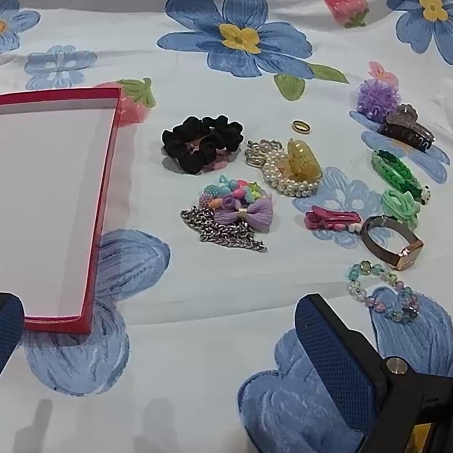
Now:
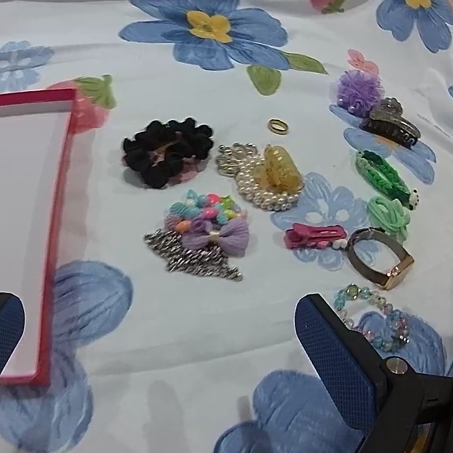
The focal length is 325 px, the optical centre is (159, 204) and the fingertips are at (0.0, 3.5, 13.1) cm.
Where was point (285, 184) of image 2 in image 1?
[305, 172]
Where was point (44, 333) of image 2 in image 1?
[88, 289]
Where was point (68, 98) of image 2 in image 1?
[113, 96]
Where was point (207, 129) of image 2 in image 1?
[237, 125]
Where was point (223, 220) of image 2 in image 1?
[251, 199]
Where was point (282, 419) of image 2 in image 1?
[301, 371]
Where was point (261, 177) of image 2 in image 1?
[285, 167]
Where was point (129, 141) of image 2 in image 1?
[169, 132]
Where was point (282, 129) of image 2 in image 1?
[305, 129]
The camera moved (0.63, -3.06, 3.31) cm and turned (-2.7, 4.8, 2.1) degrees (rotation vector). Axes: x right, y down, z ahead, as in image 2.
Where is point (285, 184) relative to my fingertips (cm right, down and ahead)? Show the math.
Match in image 1: (305, 172)
Lens distortion: significant, but it mostly cancels in the depth
Without the rotation = (305, 172) rotated by (2.7, -4.8, -2.1) degrees = (273, 153)
Parallax in y = 153 - 184 = -31 px
Pixels from centre = 153 - 204 = -51 px
Depth = (focal length × move down - pixels from centre × move ahead) / parallax = (325 × (-3.06) - (-51) × 3.31) / (-31) = (-994.5 - (-168.81)) / (-31) = -825.69 / (-31) = 26.6 cm
Right of the camera ≈ 10.9 cm
Down from the camera ≈ -1.8 cm
From the fingertips = (right, down, depth) - fingertips = (10.9, -1.8, 26.6) - (0.0, 3.5, 13.1) = (10.9, -5.3, 13.5) cm
Between the fingers? no
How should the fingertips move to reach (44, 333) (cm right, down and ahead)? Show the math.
Match in image 1: (88, 289)
Lens distortion: too large to triangulate
Depth by eye ≈ 16.9 cm
Right of the camera ≈ -6.7 cm
Down from the camera ≈ 7.5 cm
From the fingertips = (right, down, depth) - fingertips = (-6.7, 7.5, 16.9) - (0.0, 3.5, 13.1) = (-6.7, 4.0, 3.8) cm
Between the fingers? no
